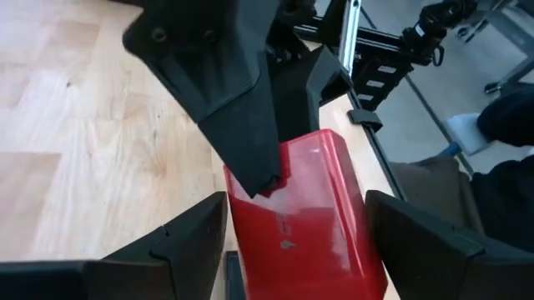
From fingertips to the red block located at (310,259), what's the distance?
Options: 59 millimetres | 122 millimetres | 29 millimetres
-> 29 millimetres
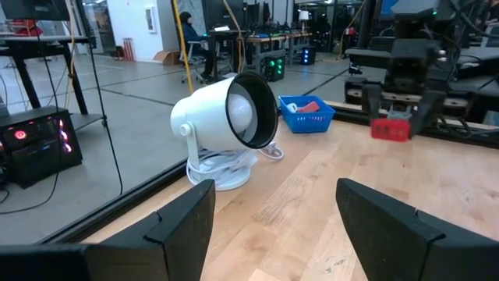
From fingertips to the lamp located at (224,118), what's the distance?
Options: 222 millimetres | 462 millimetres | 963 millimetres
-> 222 millimetres
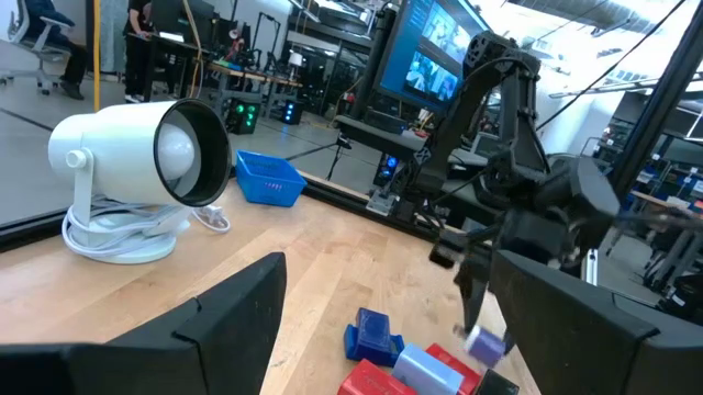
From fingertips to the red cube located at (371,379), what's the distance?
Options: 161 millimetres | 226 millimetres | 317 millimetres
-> 226 millimetres
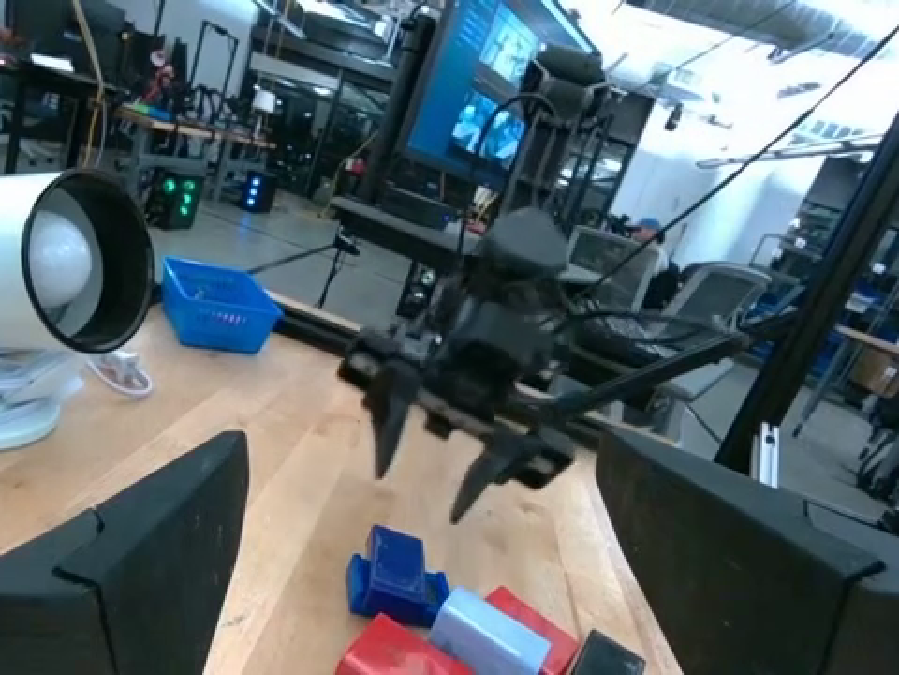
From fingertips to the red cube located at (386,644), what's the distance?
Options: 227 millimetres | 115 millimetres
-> 227 millimetres
